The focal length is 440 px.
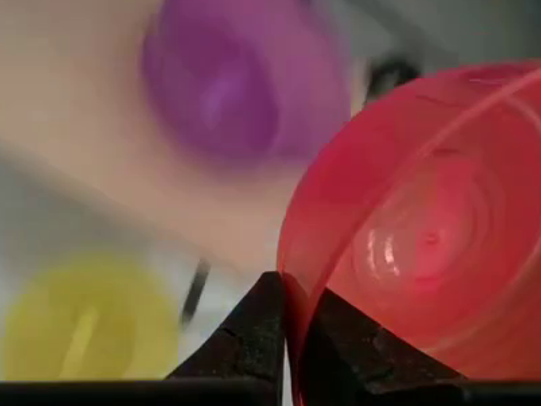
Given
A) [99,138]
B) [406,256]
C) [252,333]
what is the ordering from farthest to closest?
[99,138], [406,256], [252,333]

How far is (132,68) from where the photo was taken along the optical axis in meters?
0.213

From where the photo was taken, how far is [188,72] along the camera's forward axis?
23.5 cm

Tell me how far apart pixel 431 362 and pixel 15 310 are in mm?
362

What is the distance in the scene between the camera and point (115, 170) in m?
0.200

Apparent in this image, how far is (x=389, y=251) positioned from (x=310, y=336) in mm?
65

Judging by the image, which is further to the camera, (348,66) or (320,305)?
(348,66)

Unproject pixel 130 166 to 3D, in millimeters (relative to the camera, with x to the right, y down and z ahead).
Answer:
(-67, -17, 204)

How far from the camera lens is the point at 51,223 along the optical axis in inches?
14.59

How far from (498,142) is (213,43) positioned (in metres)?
0.171

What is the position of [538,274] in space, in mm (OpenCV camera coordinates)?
(86, 23, 143)

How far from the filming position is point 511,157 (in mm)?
133

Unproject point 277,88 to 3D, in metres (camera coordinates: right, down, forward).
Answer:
(0.004, -0.072, 0.280)

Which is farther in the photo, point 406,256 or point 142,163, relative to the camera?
point 142,163

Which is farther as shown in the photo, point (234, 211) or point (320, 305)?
point (234, 211)

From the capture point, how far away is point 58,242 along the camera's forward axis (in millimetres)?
370

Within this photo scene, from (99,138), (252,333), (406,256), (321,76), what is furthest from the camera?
(321,76)

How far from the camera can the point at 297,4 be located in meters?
0.306

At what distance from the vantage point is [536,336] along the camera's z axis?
0.462 feet

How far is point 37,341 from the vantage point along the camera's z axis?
340mm

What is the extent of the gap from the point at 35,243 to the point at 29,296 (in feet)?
0.145

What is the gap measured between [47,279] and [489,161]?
347 millimetres

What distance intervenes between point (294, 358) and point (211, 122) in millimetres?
174
